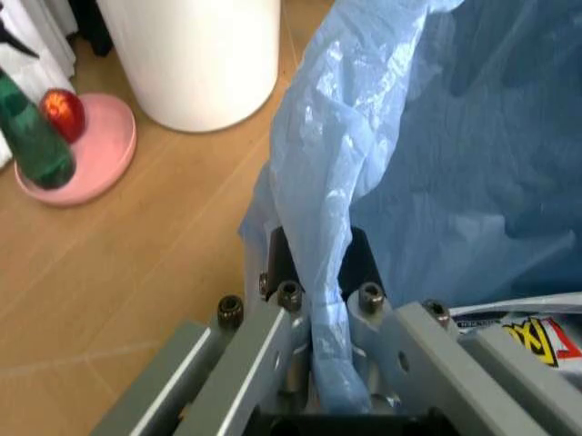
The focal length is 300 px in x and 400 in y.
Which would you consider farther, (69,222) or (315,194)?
(69,222)

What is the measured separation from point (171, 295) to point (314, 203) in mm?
427

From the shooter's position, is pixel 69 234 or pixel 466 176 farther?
pixel 69 234

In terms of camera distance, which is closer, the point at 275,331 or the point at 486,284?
the point at 275,331

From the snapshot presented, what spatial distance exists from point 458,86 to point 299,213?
138 mm

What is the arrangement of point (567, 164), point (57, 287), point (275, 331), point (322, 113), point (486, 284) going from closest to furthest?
1. point (275, 331)
2. point (322, 113)
3. point (567, 164)
4. point (486, 284)
5. point (57, 287)

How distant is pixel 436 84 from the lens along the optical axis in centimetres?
17.7

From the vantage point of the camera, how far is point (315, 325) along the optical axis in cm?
9.1

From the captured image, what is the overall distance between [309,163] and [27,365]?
52.1 cm

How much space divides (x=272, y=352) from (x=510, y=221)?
0.200 metres

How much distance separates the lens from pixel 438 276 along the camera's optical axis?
0.222 meters

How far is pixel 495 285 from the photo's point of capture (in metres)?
0.210

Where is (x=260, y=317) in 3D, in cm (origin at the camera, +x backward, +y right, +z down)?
(-8.0, -0.8, 2.0)

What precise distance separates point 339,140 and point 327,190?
0.012 metres

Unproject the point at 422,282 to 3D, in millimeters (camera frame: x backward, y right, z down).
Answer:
(-227, 105, 37)

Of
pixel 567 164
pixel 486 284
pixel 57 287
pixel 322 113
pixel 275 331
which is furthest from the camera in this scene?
pixel 57 287

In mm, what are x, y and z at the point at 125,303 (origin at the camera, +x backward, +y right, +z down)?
(-456, -255, 99)

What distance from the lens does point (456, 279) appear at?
218 mm

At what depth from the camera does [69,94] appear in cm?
54.7

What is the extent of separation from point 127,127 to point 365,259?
1.992ft

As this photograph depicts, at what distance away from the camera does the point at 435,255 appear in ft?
0.725

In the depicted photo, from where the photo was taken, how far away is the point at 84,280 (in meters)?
0.469

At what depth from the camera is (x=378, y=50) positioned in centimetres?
10.1
